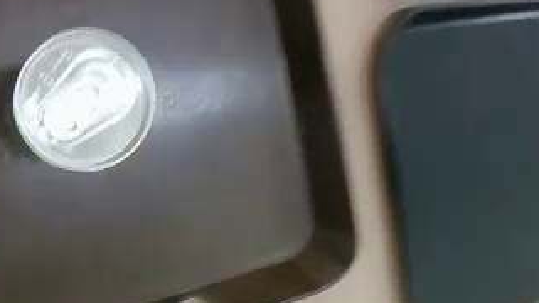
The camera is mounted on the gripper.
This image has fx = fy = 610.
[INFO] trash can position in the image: No trash can in this image
[INFO] the can width (real): 5 centimeters
